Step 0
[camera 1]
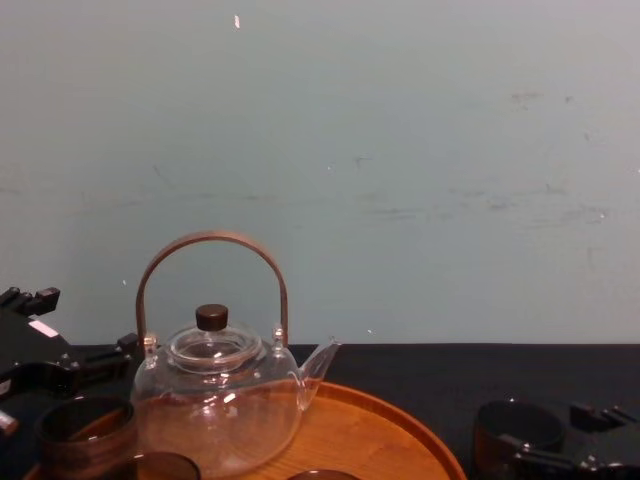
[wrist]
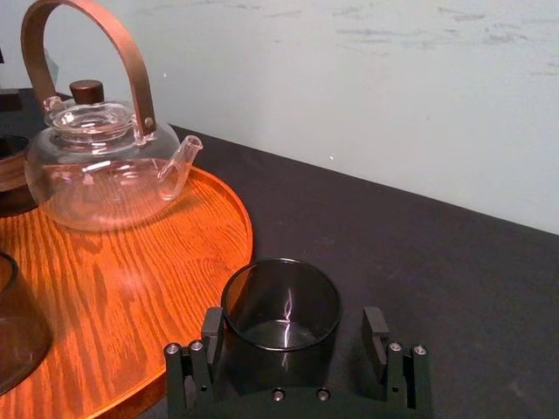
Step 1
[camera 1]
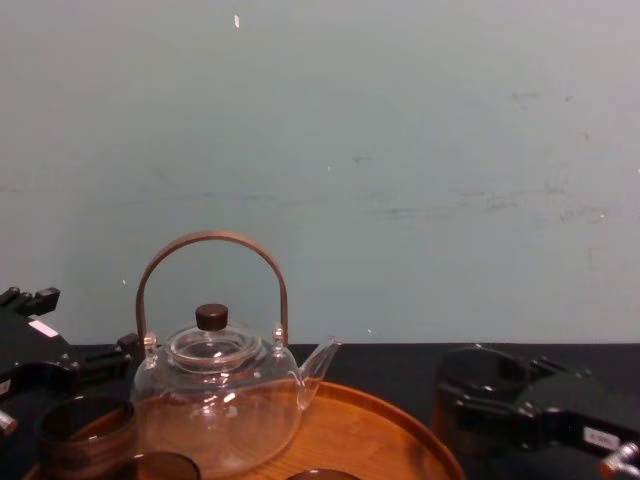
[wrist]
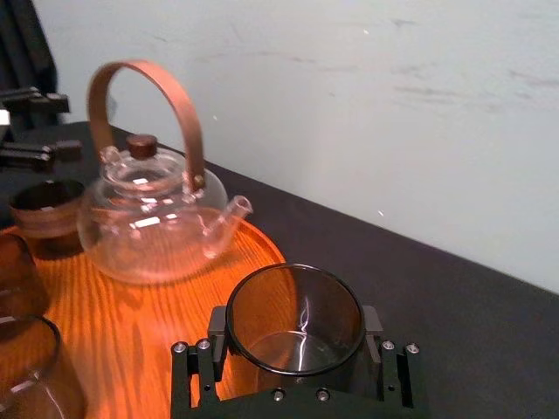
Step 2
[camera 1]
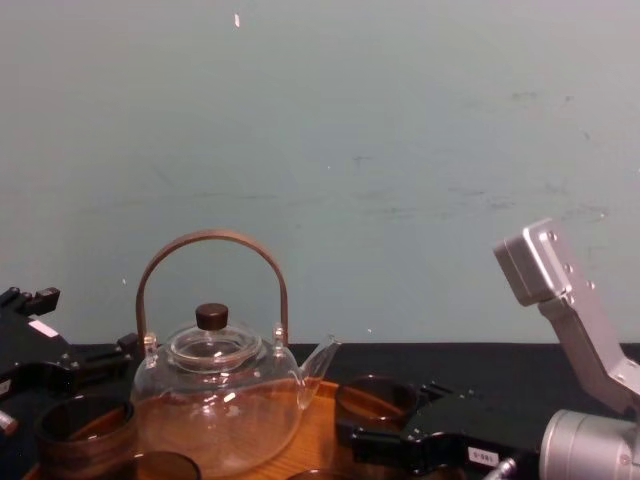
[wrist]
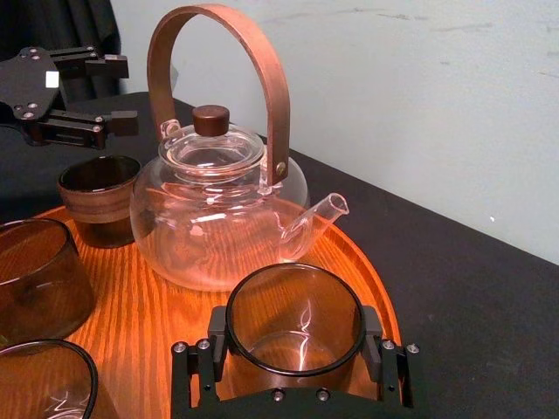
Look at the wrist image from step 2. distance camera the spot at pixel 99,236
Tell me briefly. Estimated at 297mm.
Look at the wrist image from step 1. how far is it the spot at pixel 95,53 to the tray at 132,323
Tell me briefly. Around 643mm, point to point.
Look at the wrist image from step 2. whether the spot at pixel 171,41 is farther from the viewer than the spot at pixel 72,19 No.
